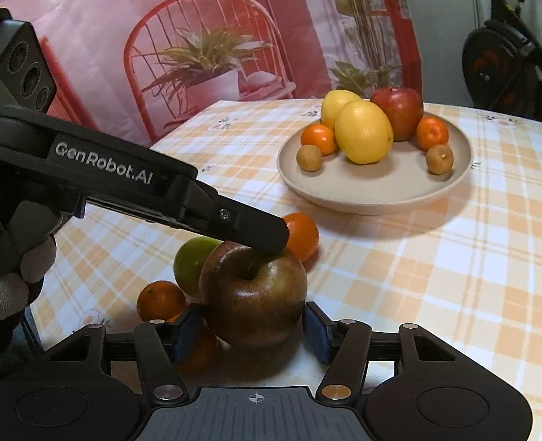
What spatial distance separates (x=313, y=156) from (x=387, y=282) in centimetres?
14.8

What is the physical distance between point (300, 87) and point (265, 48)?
0.155 metres

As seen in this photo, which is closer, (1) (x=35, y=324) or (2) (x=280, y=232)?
(2) (x=280, y=232)

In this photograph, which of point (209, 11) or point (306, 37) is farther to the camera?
point (306, 37)

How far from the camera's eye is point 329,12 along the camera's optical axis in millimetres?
646

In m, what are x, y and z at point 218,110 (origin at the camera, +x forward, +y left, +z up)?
(0.597, 0.113, 0.246)

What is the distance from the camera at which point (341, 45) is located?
2.336ft

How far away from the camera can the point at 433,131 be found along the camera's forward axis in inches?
9.45

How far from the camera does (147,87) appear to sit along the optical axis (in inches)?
24.30

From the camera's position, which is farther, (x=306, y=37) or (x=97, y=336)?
(x=306, y=37)

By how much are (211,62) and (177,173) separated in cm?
68.3

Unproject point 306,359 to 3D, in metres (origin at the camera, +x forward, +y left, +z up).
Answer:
(0.153, -0.022, -0.081)

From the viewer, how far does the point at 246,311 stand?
118mm

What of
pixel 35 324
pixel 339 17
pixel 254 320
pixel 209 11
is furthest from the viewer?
pixel 339 17

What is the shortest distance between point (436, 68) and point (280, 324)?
4.852 feet

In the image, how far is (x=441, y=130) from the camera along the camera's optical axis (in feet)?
0.776

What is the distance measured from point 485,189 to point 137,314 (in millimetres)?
327

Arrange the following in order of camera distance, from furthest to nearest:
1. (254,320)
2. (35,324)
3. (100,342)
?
1. (35,324)
2. (254,320)
3. (100,342)

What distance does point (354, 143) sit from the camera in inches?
9.64

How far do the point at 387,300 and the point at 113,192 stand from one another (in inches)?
6.32

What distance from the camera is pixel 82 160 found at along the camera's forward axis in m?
0.073

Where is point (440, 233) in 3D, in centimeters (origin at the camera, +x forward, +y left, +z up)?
(18.8, -12.8, -0.7)

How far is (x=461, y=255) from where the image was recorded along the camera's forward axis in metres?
0.167
